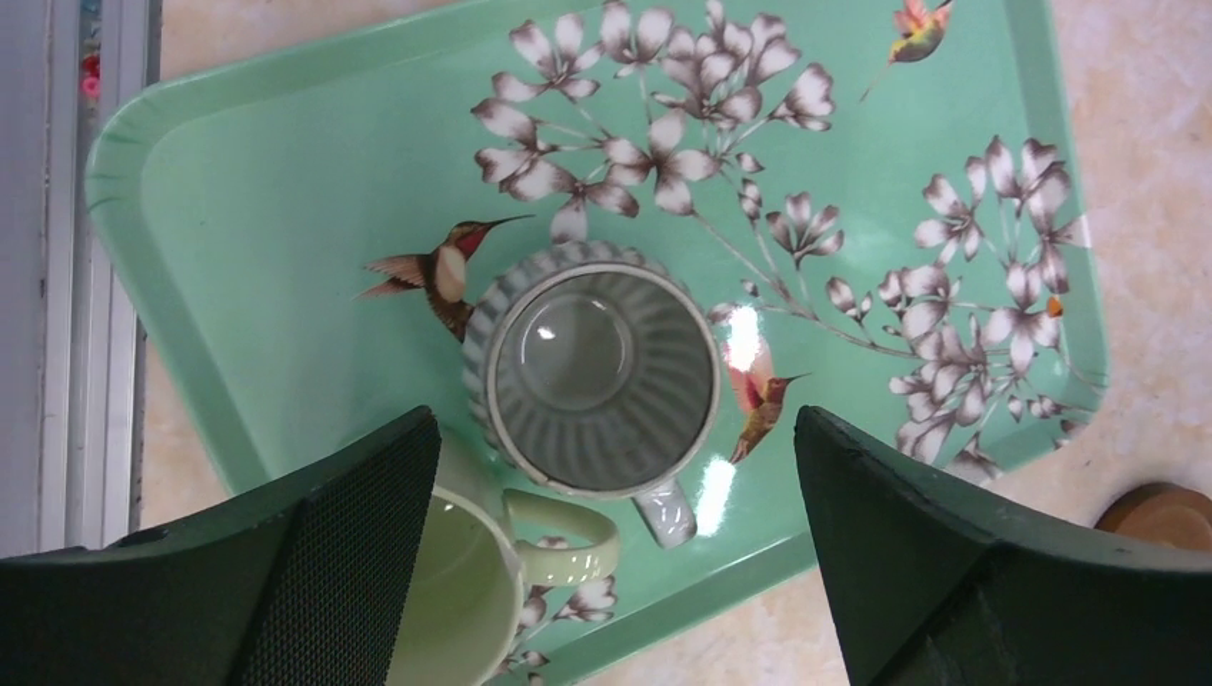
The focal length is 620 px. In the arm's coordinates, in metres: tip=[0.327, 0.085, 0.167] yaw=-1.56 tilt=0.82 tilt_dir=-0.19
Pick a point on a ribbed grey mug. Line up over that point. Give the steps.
Ribbed grey mug: pixel (590, 365)
Spot straight below the gripper: (549, 364)
Error right in the image ≈ 0.020 m
Error up in the image ≈ -0.001 m
Image right, in the arm's axes = (cos(yaw), sin(yaw)) = (cos(-1.56), sin(-1.56)) = (0.011, -1.000)
Image up, in the arm's axes = (-sin(yaw), cos(yaw)) = (1.000, 0.011)
Move = error right × image right + error up × image up = 0.020 × (0.011, -1.000) + (-0.001) × (1.000, 0.011) = (-0.001, -0.020) m
Target = tip + move = (0.327, 0.085) + (-0.001, -0.020) = (0.326, 0.065) m
Length of the move = √((-0.001)² + (-0.020)²) = 0.02002 m
Lined up before the move (within 0.02 m)? 0.02002 ≥ 0.02, so no
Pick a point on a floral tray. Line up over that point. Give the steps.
Floral tray: pixel (818, 149)
Spot straight below the gripper: (549, 364)
Error right in the image ≈ 0.135 m
Error up in the image ≈ 0.107 m
Image right, in the arm's axes = (cos(yaw), sin(yaw)) = (cos(-1.56), sin(-1.56)) = (0.011, -1.000)
Image up, in the arm's axes = (-sin(yaw), cos(yaw)) = (1.000, 0.011)
Move = error right × image right + error up × image up = 0.135 × (0.011, -1.000) + 0.107 × (1.000, 0.011) = (0.108, -0.134) m
Target = tip + move = (0.327, 0.085) + (0.108, -0.134) = (0.435, -0.049) m
Length of the move = √(0.108² + (-0.134)²) = 0.172 m
Lined up before the move (within 0.02 m)? 0.172 ≥ 0.02, so no
